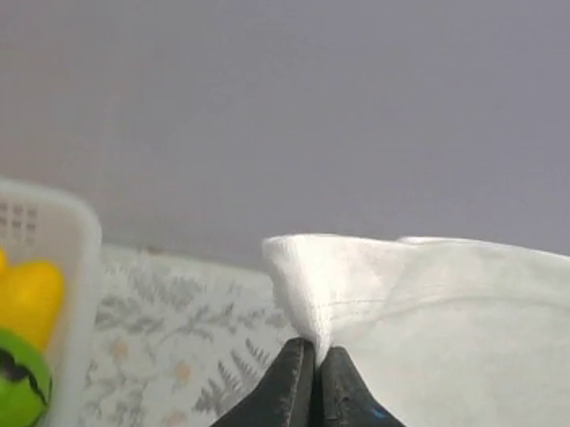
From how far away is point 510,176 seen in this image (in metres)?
0.571

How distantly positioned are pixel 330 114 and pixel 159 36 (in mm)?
141

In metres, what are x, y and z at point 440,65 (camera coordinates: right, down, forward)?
(0.116, -0.109, 0.480)

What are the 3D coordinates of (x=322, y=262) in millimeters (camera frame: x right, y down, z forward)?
(9, 12, 150)

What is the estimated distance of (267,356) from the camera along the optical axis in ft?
1.968

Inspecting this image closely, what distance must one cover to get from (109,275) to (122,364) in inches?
3.56

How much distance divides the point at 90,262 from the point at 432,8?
30.5cm

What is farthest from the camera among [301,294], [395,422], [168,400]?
[168,400]

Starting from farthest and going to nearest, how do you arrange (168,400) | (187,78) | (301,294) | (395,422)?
(168,400) > (187,78) > (301,294) > (395,422)

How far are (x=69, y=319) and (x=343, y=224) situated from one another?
27.7 centimetres

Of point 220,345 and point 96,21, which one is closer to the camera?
point 96,21

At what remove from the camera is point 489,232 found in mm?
636

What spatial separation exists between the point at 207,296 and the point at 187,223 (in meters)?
0.073

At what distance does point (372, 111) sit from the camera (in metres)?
0.513

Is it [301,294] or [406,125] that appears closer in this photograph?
[301,294]

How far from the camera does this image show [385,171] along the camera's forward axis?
56.5 cm

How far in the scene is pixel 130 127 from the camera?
20.65 inches

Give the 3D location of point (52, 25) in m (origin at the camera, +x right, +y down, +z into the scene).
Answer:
(-0.156, -0.126, 0.454)

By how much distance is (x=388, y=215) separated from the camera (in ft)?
2.007

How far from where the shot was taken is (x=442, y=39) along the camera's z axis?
463 millimetres

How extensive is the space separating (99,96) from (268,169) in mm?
149

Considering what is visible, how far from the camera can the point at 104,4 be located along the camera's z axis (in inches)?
17.41

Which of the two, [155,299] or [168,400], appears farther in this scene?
[155,299]
